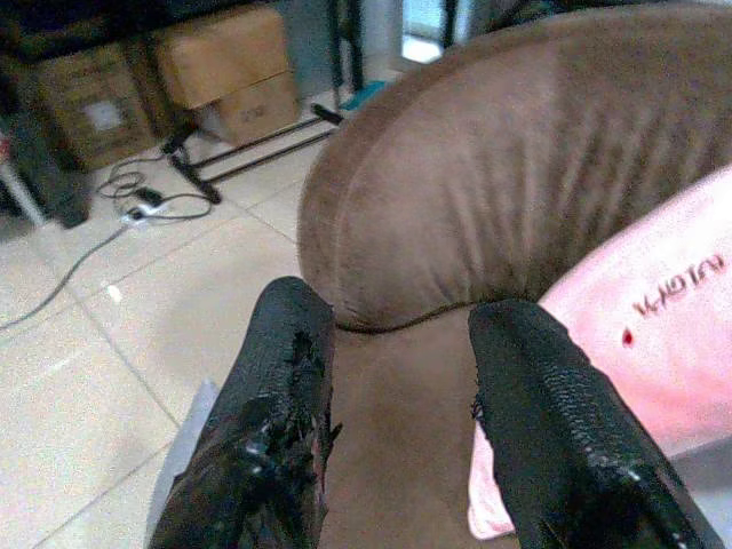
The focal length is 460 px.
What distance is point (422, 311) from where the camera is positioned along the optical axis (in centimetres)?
59.4

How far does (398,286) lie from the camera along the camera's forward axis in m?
0.557

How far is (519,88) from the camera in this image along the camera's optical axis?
554 millimetres

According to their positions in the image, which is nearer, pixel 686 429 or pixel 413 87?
pixel 686 429

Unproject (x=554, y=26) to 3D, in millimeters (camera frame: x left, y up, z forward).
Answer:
(-231, 300, 570)

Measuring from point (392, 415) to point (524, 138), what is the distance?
0.360 metres

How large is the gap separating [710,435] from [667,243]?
5.43 inches

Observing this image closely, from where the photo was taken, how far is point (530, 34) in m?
0.573

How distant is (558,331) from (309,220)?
498 mm

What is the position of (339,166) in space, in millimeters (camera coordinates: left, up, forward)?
(32, 120, 540)

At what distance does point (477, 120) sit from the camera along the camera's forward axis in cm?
55.1

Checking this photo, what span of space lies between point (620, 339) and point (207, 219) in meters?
1.329

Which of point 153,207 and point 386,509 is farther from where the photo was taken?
point 153,207

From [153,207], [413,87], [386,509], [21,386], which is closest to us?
[386,509]

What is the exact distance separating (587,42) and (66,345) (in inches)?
48.89

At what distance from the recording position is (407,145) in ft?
1.710

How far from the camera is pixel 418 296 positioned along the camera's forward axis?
57.6 centimetres

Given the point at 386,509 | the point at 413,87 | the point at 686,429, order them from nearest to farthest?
the point at 686,429 < the point at 386,509 < the point at 413,87

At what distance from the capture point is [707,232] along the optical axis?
33.3 centimetres

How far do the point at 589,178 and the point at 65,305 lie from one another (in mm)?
1278

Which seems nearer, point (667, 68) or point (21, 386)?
point (667, 68)

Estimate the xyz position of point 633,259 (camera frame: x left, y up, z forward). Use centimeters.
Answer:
(-21.2, 0.9, 36.8)

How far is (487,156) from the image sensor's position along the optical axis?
55.6 centimetres
